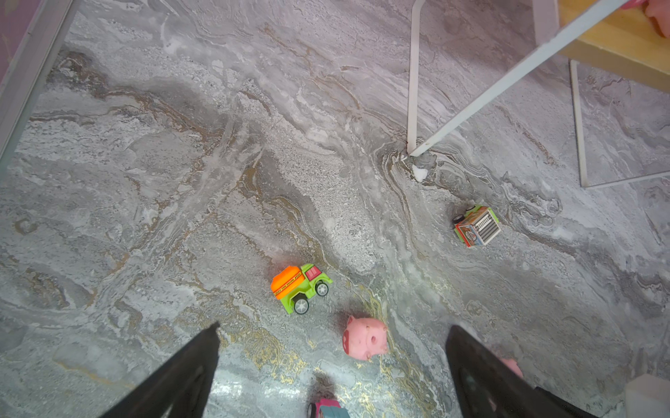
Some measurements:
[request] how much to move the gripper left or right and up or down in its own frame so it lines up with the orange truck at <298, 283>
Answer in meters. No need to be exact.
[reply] Left 0.03 m, then down 0.06 m.
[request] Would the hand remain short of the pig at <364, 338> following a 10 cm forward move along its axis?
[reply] No.
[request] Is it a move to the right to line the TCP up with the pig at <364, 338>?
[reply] Yes.
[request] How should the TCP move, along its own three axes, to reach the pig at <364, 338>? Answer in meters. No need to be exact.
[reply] Right 0.03 m, then down 0.11 m, then forward 0.07 m.
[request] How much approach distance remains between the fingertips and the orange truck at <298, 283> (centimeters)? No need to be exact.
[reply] Approx. 9 cm.
